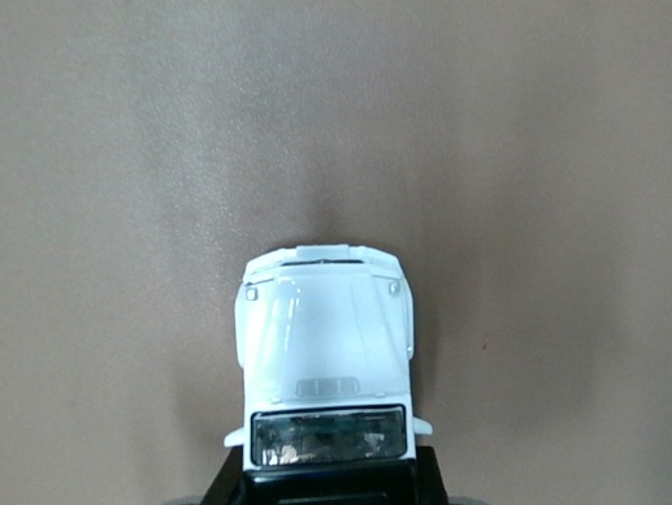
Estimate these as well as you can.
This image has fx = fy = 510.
Measure how far the white jeep toy at column 323, row 352 and point column 122, row 63 are from each other. A rough figure will do.
Answer:
About 4 inches, straight-line.
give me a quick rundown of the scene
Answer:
A white toy car is seen from above at the bottom of the frame, with black gripper parts around its rear. The rest of the view is a plain brownish-grey surface with soft shadows and a faint shine.
At what distance from the camera does point column 408, row 322 appear? A rough figure will do.
Answer:
6 inches or so.
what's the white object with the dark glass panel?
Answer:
It's a toy car that looks like a boxy off-roader.
Point column 394, row 382 or point column 612, row 400: which one is farther away from the camera?
Answer:
Point column 612, row 400 lies farther out.
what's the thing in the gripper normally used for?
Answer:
Playing with or displaying as a model.
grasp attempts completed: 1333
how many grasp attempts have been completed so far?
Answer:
1333 grasp attempts have been completed.
What is the distance between the camera and the white jeep toy at column 323, row 352? A rough figure will do.
Answer:
It's 5 inches away.
